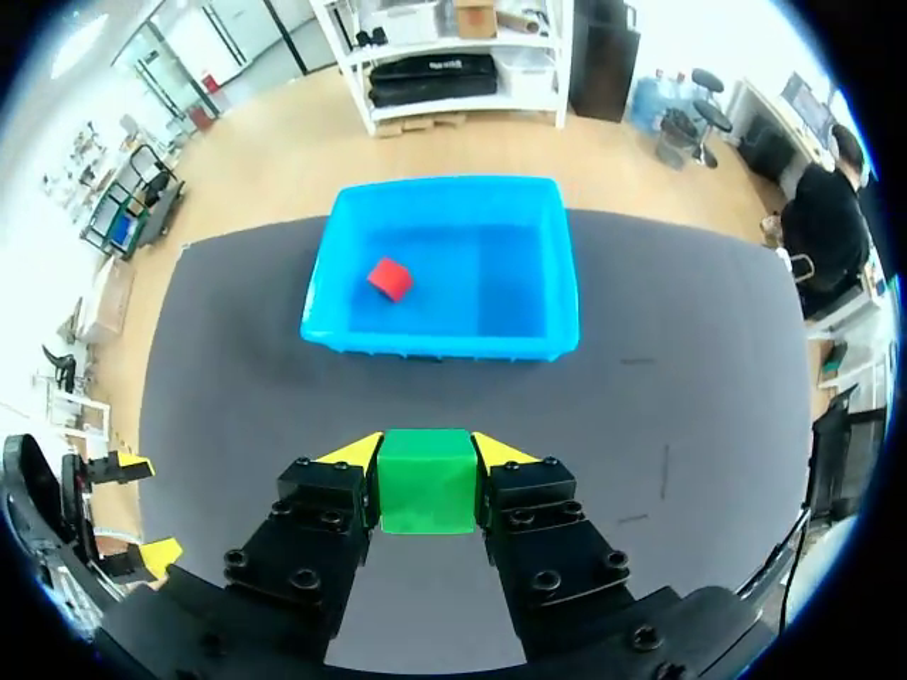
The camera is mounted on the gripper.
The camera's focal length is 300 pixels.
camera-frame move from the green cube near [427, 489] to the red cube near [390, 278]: 4.2 cm to the left, 10.3 cm up and 19.8 cm forward
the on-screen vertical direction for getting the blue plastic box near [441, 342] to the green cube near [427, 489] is down
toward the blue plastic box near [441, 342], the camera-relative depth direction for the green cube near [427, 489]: farther
